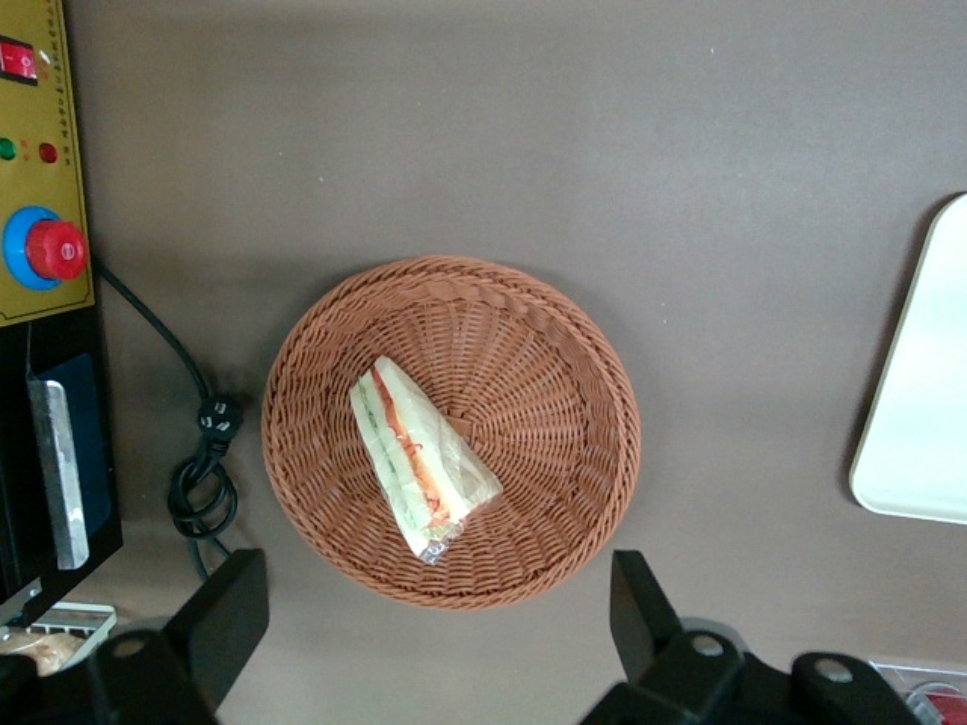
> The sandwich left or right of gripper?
left
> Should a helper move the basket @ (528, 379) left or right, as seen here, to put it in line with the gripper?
left
